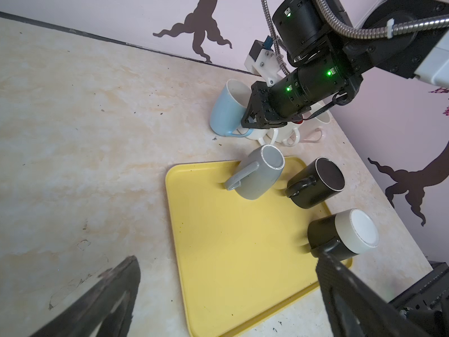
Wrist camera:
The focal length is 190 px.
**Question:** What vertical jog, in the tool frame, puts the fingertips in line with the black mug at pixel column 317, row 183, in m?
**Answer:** down 0.124m

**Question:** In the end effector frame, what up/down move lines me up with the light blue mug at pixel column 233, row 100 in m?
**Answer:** up 0.021m

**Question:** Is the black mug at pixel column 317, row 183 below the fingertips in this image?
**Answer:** no

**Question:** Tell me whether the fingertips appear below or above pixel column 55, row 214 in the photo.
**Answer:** below

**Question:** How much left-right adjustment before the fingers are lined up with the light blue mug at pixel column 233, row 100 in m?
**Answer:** right 0.013m

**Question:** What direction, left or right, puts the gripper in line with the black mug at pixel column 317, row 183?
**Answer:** right

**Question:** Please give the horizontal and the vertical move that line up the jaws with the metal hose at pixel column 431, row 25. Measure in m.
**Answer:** right 0.177m, up 0.113m

